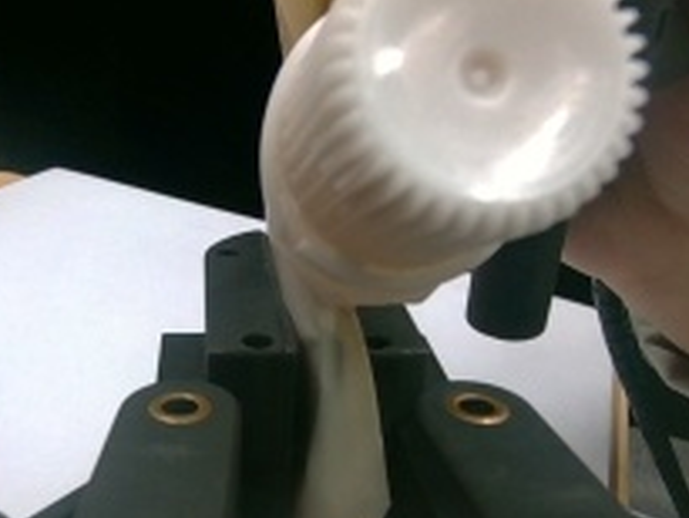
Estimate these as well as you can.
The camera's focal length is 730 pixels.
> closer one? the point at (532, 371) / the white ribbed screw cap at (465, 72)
The white ribbed screw cap at (465, 72), by the look of it.
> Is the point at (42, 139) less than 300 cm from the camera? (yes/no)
yes
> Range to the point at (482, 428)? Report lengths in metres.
I'd estimate 0.075 m.
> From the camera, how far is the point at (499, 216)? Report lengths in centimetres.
The camera is 6.2 cm from the point at (499, 216).
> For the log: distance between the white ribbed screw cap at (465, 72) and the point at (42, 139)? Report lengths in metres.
Close to 1.524 m.
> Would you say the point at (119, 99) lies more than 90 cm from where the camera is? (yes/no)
yes
